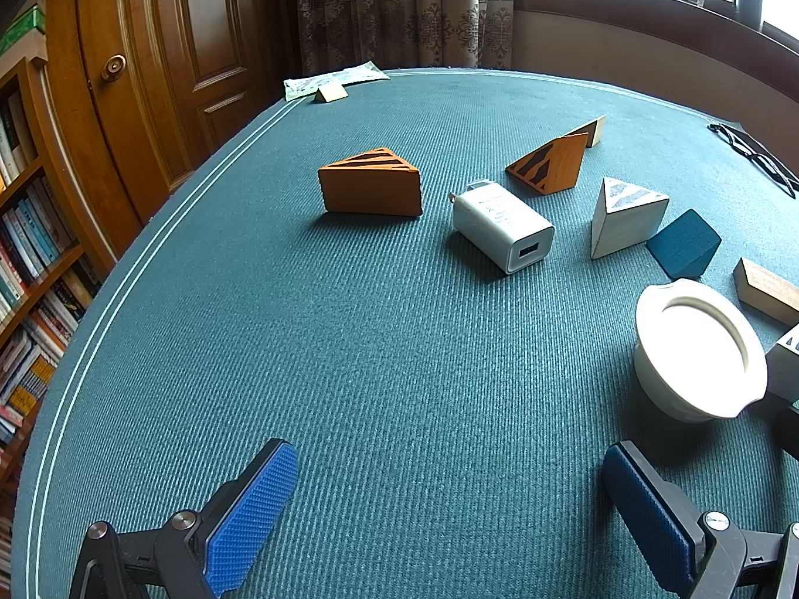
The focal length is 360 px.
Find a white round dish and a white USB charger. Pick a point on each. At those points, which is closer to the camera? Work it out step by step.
White round dish: pixel (700, 366), depth ≈ 11.0 cm
White USB charger: pixel (489, 215), depth ≈ 15.6 cm
Comparison: 11.0 < 15.6
Answer: white round dish
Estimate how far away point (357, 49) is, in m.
0.719
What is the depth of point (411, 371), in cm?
13.2
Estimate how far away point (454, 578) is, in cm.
8.9
